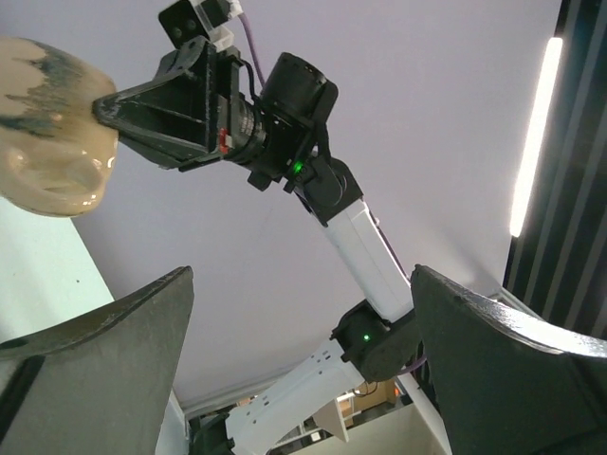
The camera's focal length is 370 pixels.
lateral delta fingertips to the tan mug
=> left: 14.3 centimetres
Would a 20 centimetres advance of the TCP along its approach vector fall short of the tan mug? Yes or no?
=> no
